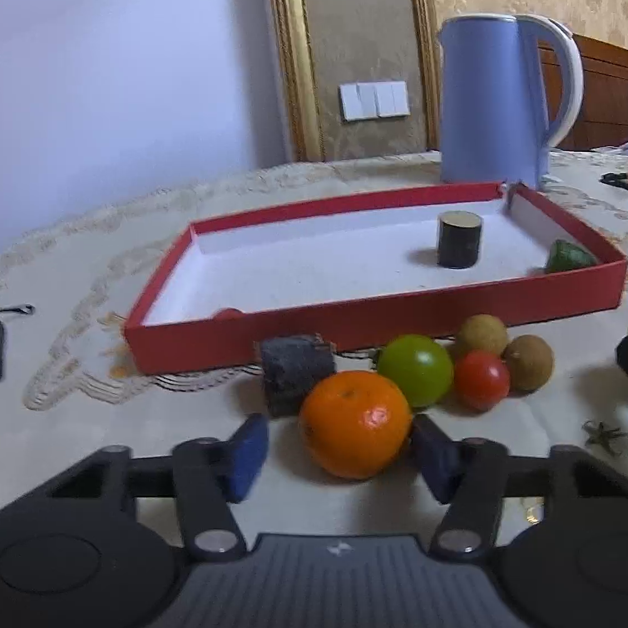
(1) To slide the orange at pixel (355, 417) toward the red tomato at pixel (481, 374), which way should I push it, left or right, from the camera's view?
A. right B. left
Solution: A
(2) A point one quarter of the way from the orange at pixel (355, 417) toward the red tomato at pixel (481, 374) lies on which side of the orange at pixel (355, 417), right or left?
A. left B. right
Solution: B
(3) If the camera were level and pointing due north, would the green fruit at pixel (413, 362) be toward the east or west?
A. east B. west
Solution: A
